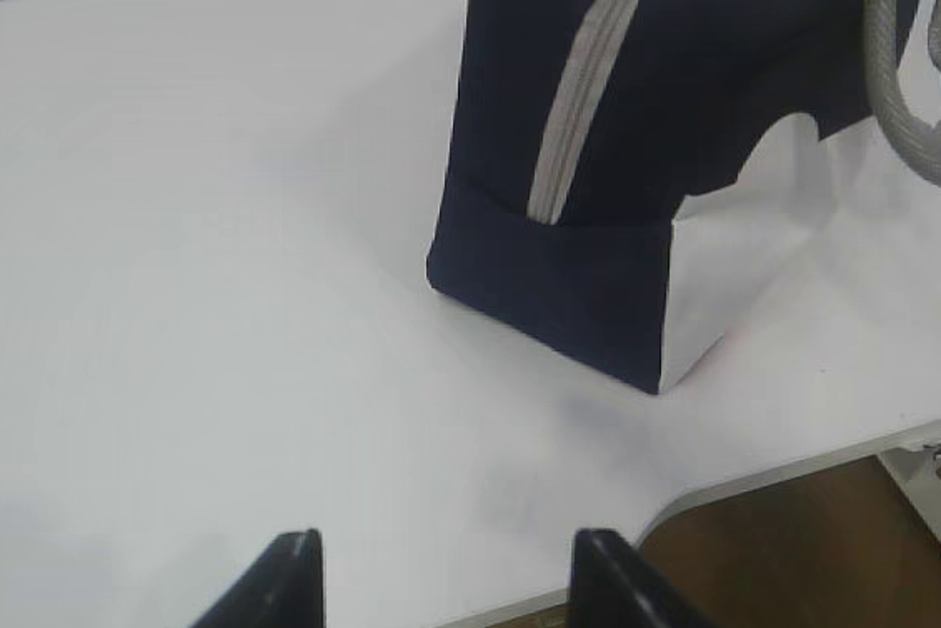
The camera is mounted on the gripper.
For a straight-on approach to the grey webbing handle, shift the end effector 18.8 cm right and 3.8 cm up.
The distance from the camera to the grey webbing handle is 31.6 cm.
